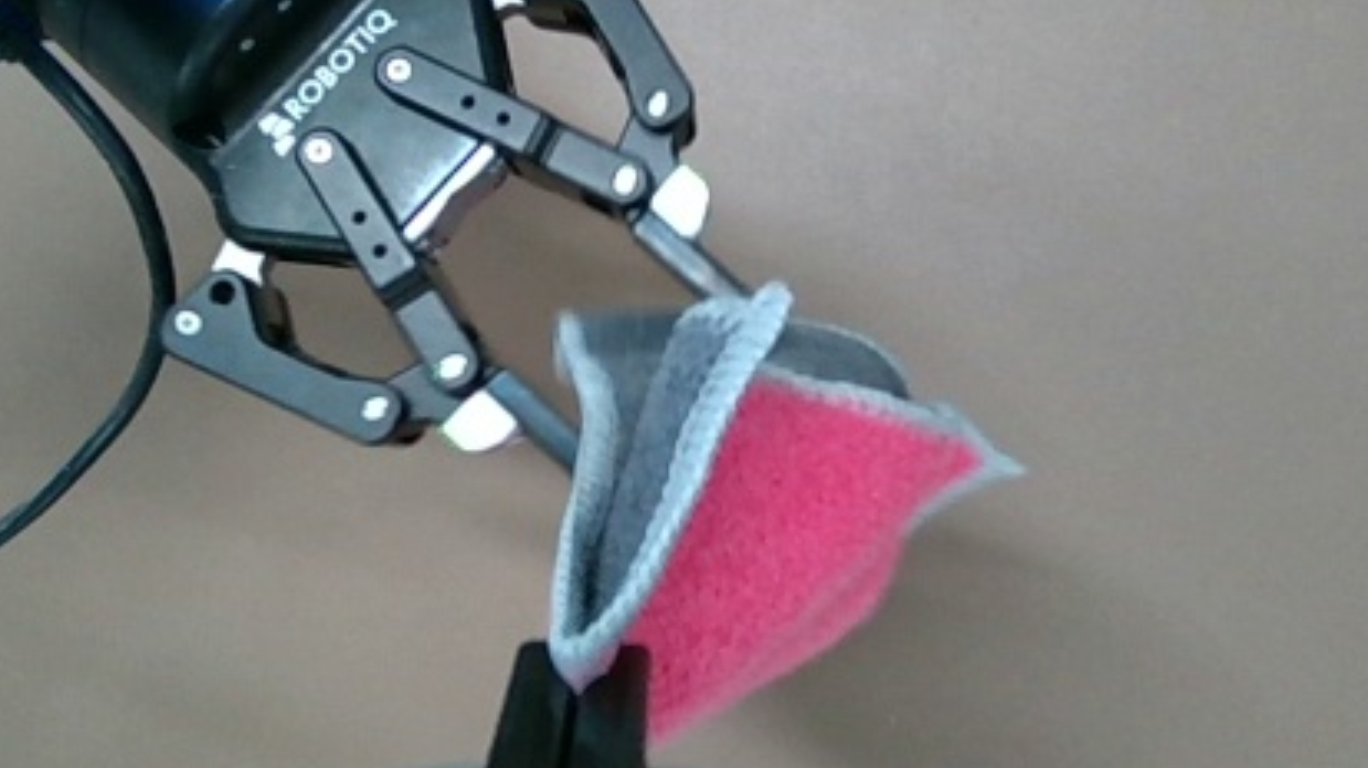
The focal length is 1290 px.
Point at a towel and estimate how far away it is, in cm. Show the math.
Location: (750, 501)
Edges: (561, 326), (847, 630)
Apparent span = sqrt((847 - 561)^2 + (630 - 326)^2) = 417 px
Real span ≈ 6.3 cm
Distance from the camera = focal length * real span / apparent span = 1290 * 6.3 / 417 = 19.5 cm
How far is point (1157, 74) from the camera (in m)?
0.516
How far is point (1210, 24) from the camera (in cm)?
51.3
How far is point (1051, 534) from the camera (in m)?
0.511
